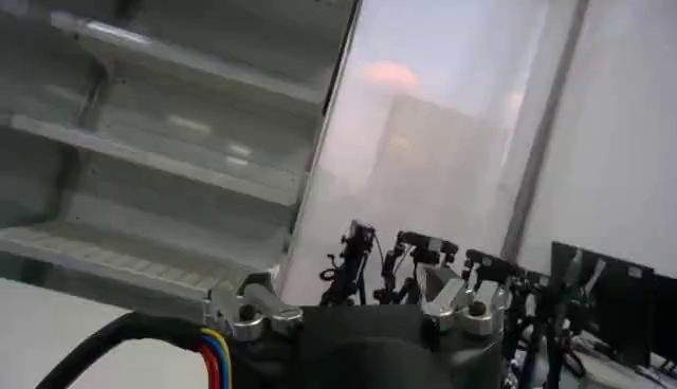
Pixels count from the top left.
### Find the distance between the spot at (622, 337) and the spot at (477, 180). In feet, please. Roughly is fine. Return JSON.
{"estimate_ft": 3}

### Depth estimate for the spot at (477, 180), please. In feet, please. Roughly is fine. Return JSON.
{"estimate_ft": 6}

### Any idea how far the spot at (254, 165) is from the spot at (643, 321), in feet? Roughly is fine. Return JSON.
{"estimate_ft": 5}

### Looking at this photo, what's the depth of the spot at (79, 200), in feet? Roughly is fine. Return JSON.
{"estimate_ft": 5}

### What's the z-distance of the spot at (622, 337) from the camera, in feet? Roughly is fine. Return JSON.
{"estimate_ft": 4}

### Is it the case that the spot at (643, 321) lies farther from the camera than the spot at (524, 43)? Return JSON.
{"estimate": false}

